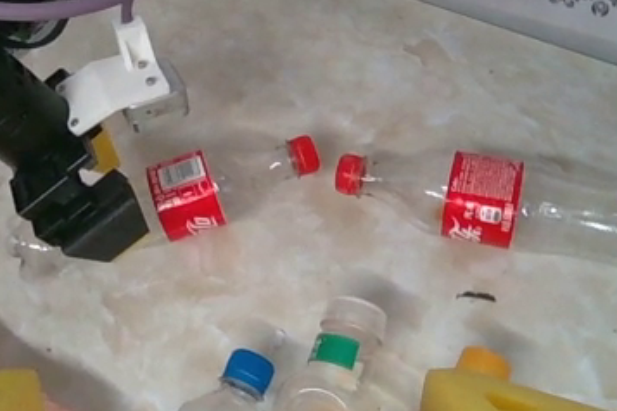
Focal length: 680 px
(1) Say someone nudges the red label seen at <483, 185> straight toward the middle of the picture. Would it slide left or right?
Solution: Left.
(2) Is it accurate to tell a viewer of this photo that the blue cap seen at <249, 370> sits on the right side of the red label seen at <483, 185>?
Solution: No.
